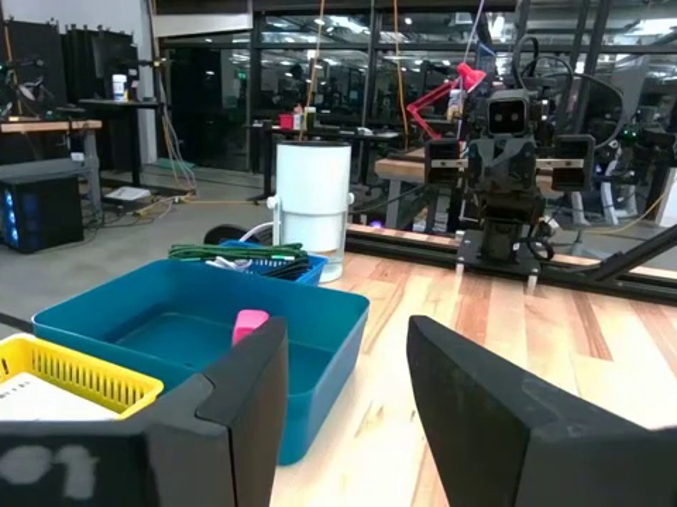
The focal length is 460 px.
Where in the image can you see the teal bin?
(322, 369)

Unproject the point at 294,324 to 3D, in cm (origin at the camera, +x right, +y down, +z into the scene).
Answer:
(-4.9, 7.6, 48.7)

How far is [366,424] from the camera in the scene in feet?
1.238

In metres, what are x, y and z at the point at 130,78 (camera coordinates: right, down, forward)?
(-1.764, -1.486, 3.754)

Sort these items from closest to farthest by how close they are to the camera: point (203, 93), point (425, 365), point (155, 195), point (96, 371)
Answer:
1. point (425, 365)
2. point (96, 371)
3. point (155, 195)
4. point (203, 93)

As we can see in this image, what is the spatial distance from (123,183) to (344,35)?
2.726m

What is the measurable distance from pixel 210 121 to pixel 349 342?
5.306 metres

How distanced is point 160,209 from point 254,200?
0.981 metres

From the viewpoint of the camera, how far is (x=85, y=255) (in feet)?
9.970

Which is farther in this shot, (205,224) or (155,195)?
(155,195)

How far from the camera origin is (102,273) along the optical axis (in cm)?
276.5

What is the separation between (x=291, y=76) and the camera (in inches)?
190.32

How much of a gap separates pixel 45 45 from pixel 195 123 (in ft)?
6.125

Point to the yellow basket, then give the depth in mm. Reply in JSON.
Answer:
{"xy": [68, 369], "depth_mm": 338}

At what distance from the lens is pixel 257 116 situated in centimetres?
505.3

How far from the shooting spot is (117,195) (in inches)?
161.12

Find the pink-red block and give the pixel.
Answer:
[248, 327]

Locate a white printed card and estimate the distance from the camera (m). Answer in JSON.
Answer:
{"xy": [4, 410], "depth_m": 0.304}

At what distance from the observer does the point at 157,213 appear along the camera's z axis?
414.3 centimetres

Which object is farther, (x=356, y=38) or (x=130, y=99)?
(x=356, y=38)

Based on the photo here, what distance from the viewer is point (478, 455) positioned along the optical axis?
7.3cm
